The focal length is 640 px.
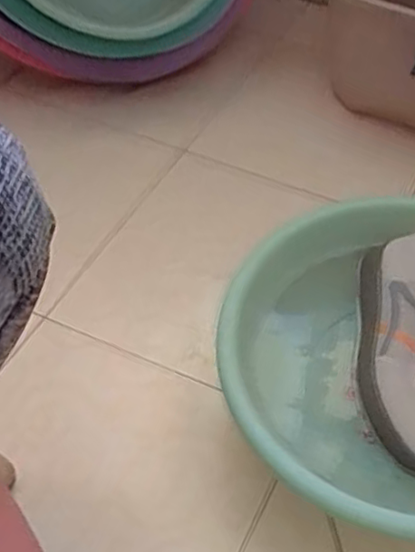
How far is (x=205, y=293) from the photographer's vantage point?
0.705m

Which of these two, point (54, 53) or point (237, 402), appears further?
point (54, 53)

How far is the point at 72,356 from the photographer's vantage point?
0.678m

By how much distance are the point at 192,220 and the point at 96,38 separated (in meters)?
0.260

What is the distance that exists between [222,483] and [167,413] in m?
0.094

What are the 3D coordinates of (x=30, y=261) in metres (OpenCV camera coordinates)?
(-0.092, -0.007, 0.359)

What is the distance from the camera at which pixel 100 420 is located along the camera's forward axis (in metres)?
0.635

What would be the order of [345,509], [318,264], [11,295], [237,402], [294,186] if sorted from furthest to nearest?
[294,186]
[318,264]
[237,402]
[345,509]
[11,295]

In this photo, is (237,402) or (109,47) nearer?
(237,402)

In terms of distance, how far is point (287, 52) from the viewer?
0.995 meters

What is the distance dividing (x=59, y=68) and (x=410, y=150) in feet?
1.655

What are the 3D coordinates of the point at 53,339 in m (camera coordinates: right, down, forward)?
(-0.156, 0.069, 0.691)

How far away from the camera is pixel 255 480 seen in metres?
0.575

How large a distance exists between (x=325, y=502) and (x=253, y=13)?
89.9 cm

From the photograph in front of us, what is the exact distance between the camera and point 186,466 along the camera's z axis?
1.941 ft

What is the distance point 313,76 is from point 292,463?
2.231 ft

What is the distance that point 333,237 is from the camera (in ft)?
2.229

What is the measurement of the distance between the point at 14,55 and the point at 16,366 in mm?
455

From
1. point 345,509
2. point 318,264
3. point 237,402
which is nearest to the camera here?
point 345,509

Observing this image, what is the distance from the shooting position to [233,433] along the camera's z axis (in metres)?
0.604

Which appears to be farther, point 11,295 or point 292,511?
point 292,511

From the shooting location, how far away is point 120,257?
77.4cm

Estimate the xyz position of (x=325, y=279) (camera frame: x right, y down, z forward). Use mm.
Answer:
(128, 5, 667)
